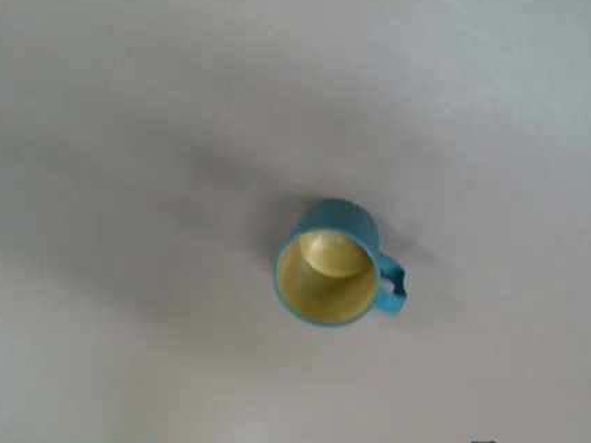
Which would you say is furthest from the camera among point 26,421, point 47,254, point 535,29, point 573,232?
point 26,421

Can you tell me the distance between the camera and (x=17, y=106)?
1.669ft

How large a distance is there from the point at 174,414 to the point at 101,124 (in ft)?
1.01

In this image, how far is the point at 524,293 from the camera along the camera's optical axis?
0.47 m

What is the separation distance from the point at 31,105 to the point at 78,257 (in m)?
0.14

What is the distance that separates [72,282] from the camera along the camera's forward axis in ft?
1.81

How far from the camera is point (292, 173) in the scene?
0.48m

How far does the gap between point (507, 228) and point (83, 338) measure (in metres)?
0.44

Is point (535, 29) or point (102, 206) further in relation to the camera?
point (102, 206)

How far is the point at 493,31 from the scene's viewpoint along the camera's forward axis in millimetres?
414

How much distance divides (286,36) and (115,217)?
9.09 inches

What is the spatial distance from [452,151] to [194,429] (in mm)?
398

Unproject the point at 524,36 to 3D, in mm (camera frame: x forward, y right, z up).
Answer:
(411, 179, 145)

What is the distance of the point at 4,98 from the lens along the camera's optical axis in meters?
0.51

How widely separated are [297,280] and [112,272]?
7.77 inches

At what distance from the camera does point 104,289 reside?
1.794 feet

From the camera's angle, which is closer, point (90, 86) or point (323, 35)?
point (323, 35)

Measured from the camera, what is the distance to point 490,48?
41.8 cm

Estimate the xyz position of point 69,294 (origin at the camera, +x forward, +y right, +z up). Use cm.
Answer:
(55.7, -22.6, -7.5)

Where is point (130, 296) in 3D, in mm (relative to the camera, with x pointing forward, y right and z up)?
(544, -162, -75)

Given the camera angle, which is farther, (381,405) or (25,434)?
(25,434)

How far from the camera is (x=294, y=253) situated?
18.70 inches

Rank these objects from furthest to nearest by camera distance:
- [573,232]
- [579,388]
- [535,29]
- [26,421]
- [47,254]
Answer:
[26,421]
[47,254]
[579,388]
[573,232]
[535,29]
